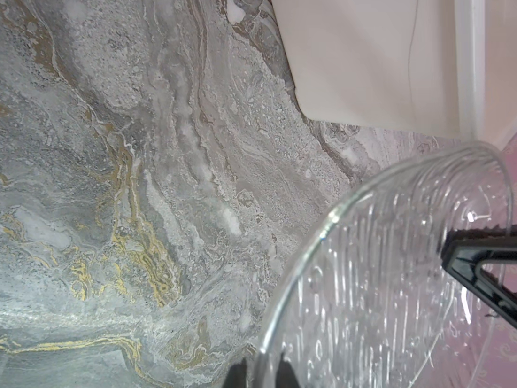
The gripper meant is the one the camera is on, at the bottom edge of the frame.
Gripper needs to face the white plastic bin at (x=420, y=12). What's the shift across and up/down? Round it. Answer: Right 10 centimetres; up 10 centimetres.
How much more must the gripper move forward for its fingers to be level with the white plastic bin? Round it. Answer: Approx. 16 centimetres.
